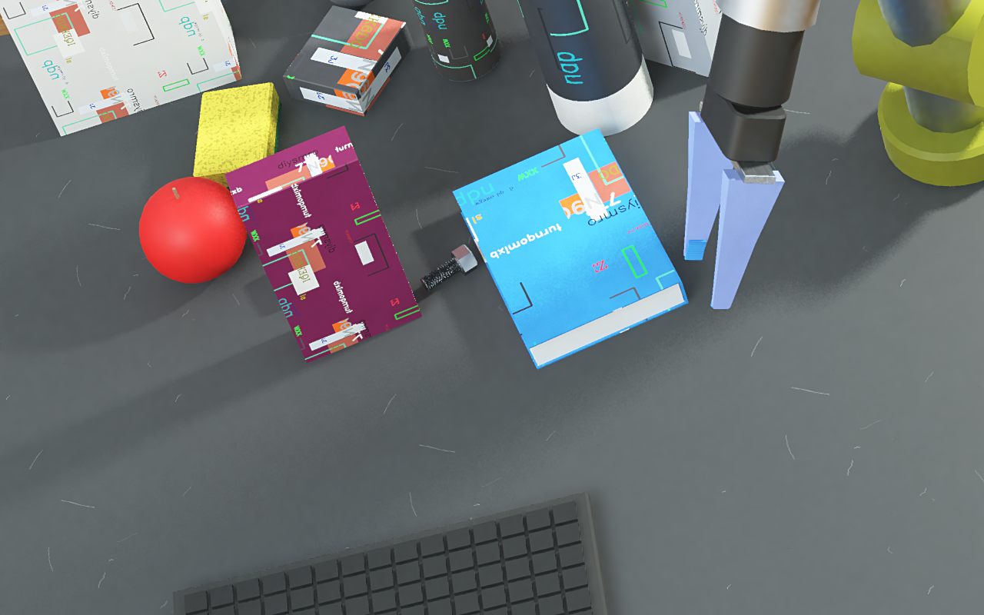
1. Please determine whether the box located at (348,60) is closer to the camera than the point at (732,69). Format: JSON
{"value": false}
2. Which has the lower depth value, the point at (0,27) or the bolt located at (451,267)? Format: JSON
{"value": "bolt located at (451,267)"}
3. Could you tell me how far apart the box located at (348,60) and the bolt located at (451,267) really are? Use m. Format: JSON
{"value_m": 0.23}
